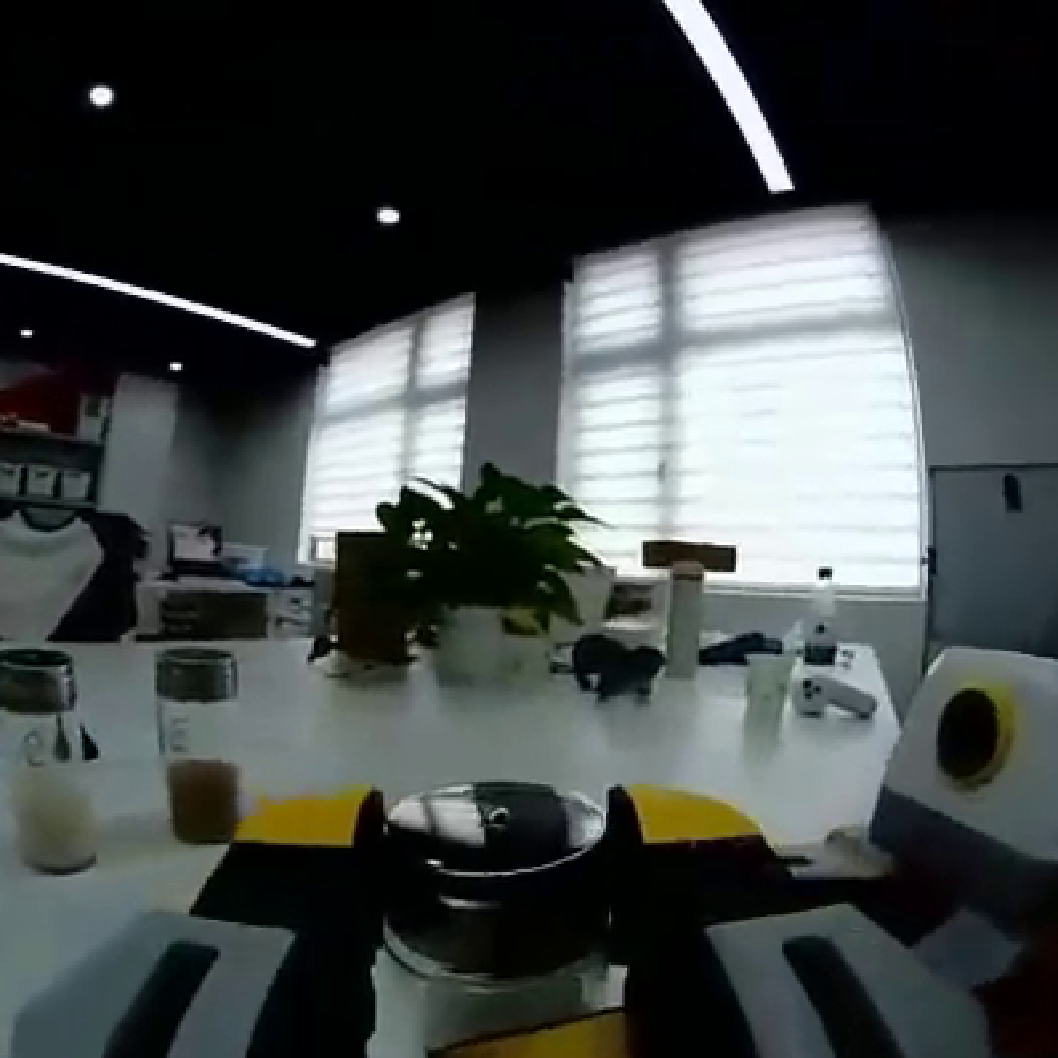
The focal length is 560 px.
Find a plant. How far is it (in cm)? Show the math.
Pixel: (498, 543)
Edge pixels: (486, 605), (492, 467)
Apparent size = sqrt((492 - 486)^2 + (605 - 467)^2) = 138 px
Real size ≈ 24.1 cm
Depth = focal length * real size / apparent size = 560 * 24.1 / 138 = 97.8 cm
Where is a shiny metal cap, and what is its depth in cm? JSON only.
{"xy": [192, 671], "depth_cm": 29.1}
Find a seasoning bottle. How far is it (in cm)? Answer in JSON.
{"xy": [38, 724], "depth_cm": 20.1}
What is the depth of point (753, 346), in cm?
218.3
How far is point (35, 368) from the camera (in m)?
3.412
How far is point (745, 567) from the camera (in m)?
2.164
